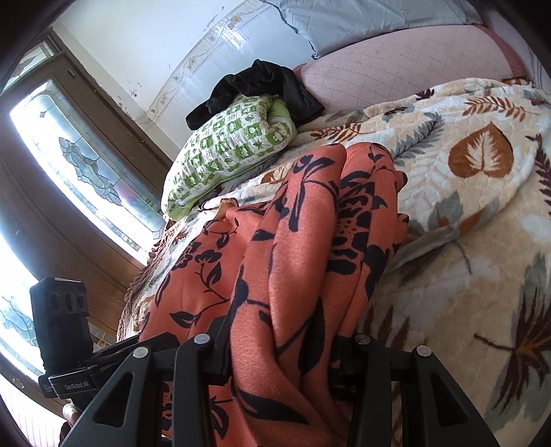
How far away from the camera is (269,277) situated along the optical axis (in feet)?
0.268

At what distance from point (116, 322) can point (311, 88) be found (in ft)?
4.066

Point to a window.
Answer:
(86, 165)

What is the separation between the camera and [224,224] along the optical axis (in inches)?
9.83

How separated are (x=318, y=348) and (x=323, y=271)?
31 mm

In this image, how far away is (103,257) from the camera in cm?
75.7

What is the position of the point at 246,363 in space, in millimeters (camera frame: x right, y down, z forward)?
(-11, 42, 64)

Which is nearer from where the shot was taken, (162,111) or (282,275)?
(282,275)

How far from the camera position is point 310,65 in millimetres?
461

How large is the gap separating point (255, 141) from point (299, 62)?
1.546 feet

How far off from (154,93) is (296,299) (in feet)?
4.384

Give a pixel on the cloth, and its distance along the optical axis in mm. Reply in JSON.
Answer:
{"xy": [293, 241], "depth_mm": 88}

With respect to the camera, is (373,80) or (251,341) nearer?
(251,341)

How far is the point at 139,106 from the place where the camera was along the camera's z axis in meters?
0.892

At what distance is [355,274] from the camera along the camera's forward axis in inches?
3.47

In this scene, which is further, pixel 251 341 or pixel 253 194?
pixel 253 194

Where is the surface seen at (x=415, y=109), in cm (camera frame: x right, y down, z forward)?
(29.2, -28.6, 31.6)

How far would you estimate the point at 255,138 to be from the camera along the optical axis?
465mm

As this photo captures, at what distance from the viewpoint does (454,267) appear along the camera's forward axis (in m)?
0.145
